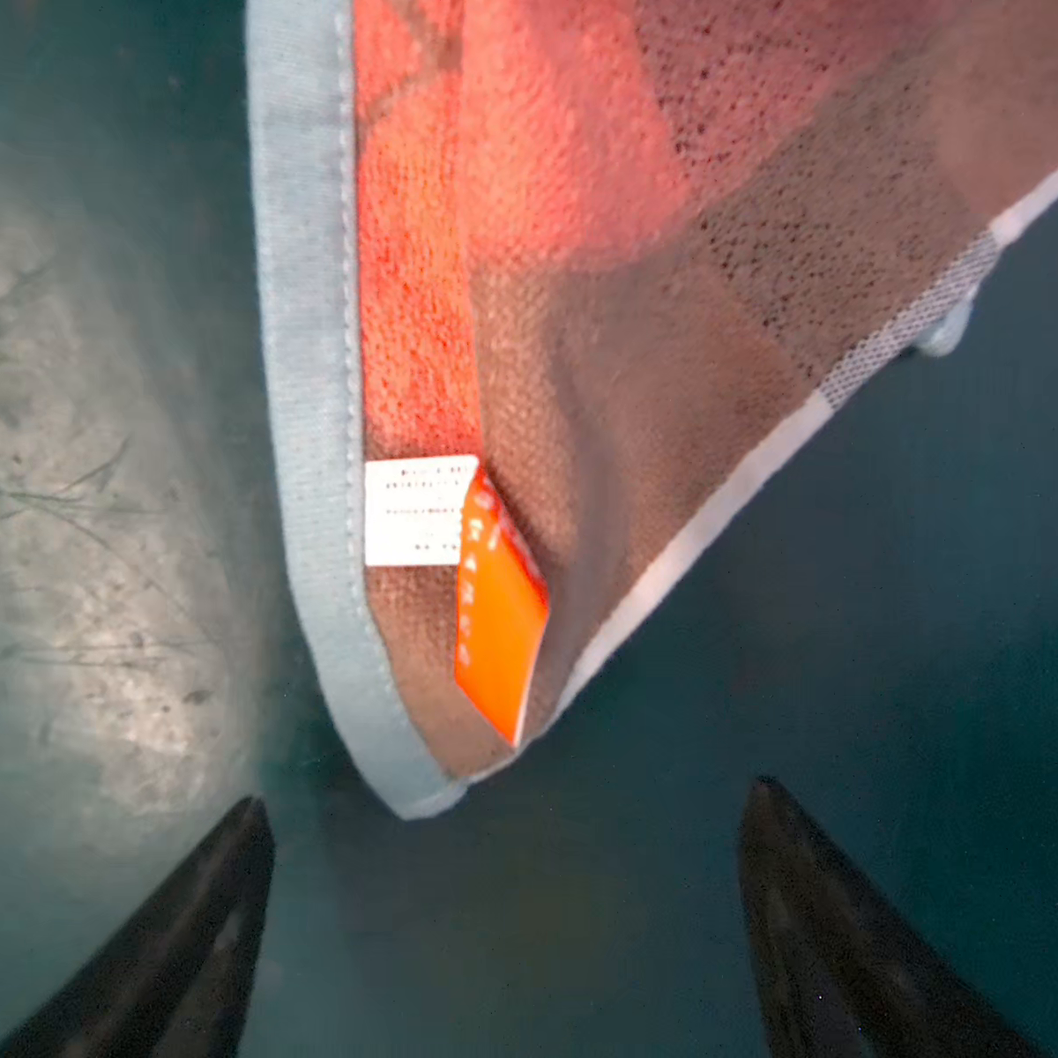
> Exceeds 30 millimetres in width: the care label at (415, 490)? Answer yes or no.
No.
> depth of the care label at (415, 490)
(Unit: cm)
10.0
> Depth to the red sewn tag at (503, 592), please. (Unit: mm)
94
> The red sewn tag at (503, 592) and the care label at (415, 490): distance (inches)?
0.9
